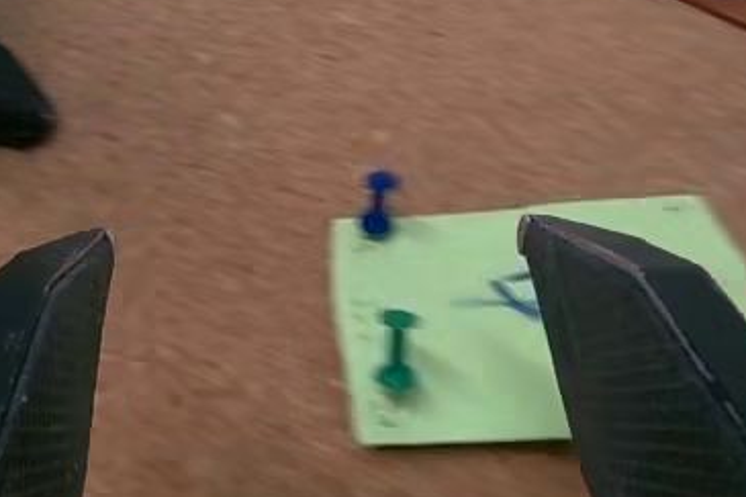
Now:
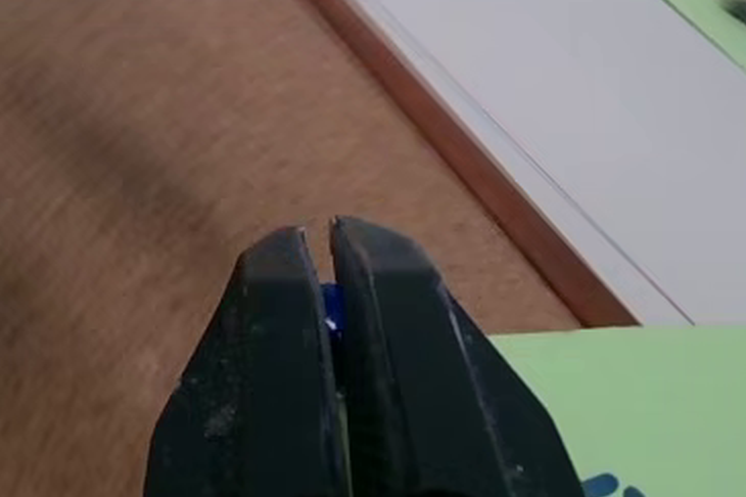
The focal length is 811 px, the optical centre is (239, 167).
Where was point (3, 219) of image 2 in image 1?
[83, 56]
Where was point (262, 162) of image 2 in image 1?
out of view
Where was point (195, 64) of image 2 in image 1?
out of view
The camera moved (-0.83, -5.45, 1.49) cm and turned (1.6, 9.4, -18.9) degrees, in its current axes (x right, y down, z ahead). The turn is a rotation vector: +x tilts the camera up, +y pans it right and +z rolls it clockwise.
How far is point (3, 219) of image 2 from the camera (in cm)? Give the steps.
In image 1: (83, 56)
Lens distortion: small
Without the rotation = (83, 56) rotated by (-1.6, -9.4, 18.9) degrees = (-14, 6)
Parallax in y = 6 - 219 = -213 px
Pixels from centre = 6 - 167 = -161 px
Depth = (focal length × move down - pixels from centre × move ahead) / parallax = (811 × (-5.45) - (-161) × 1.49) / (-213) = (-4419.95 - (-239.89)) / (-213) = -4180.06 / (-213) = 19.6 cm
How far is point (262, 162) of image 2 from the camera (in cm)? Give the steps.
In image 1: out of view, so can't triangulate
Depth by eye ≈ 23.5 cm
